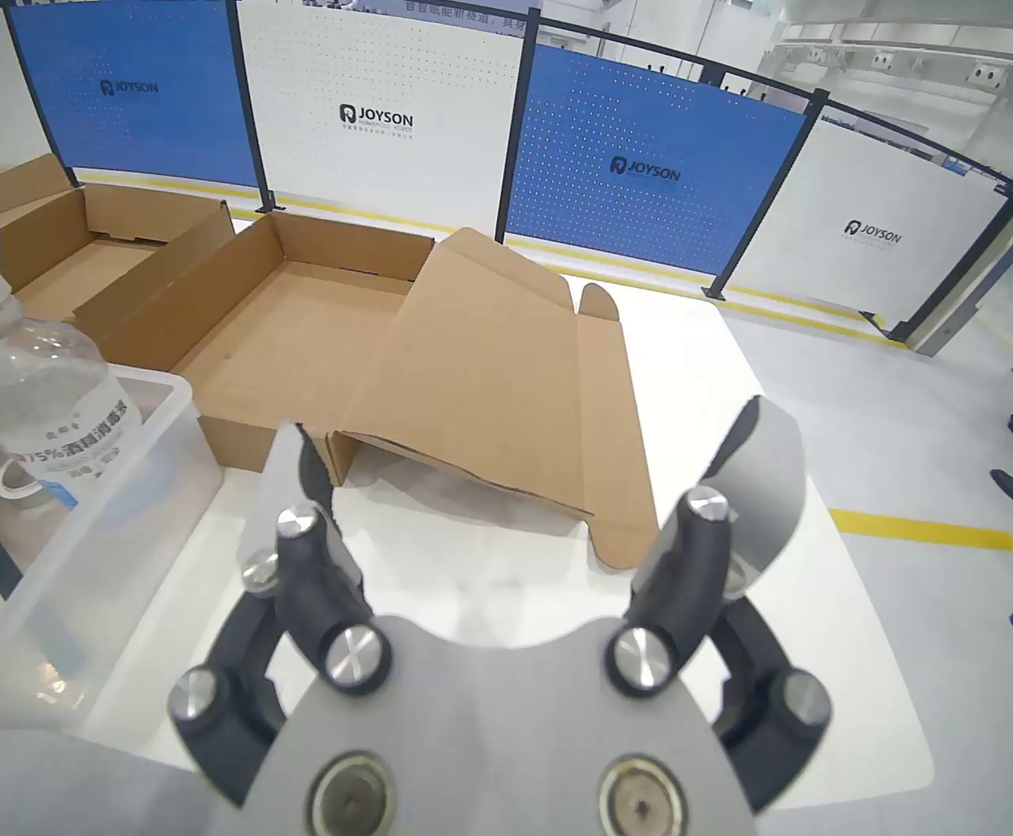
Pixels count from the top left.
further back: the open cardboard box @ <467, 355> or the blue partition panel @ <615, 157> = the blue partition panel
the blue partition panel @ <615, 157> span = 55.1 inches
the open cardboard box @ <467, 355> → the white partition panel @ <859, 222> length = 114.2 inches
